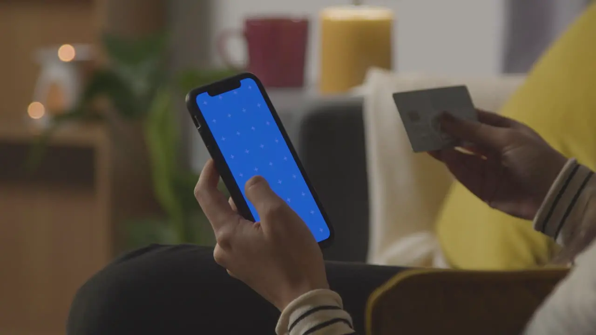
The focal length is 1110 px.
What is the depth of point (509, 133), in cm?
92.9
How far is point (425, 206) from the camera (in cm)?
121.1
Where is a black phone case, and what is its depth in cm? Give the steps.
Location: (221, 160)
Edge pixels: (200, 87), (321, 247)
Span in pixels = √((321 - 200)² + (247 - 87)²) = 201 px
True span ≈ 15.0 cm
Depth = focal length · true span / span in pixels = 1110 · 15.0 / 201 = 82.8 cm
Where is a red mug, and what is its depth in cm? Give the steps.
Location: (272, 49)
Edge pixels: (220, 35), (304, 59)
Span in pixels = √((304 - 220)² + (59 - 35)²) = 87 px
True span ≈ 11.2 cm
Depth = focal length · true span / span in pixels = 1110 · 11.2 / 87 = 142.9 cm
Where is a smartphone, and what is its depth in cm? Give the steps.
Location: (254, 148)
Edge pixels: (206, 86), (327, 244)
Span in pixels = √((327 - 206)² + (244 - 86)²) = 199 px
True span ≈ 15.3 cm
Depth = focal length · true span / span in pixels = 1110 · 15.3 / 199 = 85.3 cm
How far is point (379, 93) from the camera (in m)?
1.222
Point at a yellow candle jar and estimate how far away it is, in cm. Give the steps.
Location: (353, 45)
Edge pixels: (324, 93), (375, 7)
Span in pixels = √((375 - 324)² + (93 - 7)²) = 100 px
True span ≈ 12.3 cm
Depth = focal length · true span / span in pixels = 1110 · 12.3 / 100 = 136.5 cm
